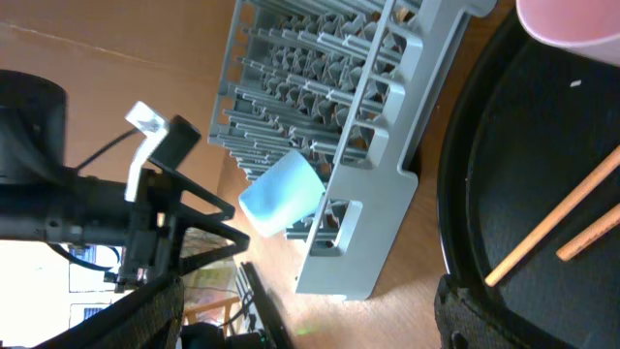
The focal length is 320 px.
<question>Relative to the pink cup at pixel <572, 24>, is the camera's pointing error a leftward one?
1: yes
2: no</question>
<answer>1: yes</answer>
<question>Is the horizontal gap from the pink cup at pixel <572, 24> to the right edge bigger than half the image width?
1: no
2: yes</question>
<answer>1: no</answer>
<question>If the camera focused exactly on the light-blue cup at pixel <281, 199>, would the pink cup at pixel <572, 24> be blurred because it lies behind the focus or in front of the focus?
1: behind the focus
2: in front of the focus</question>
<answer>2: in front of the focus</answer>
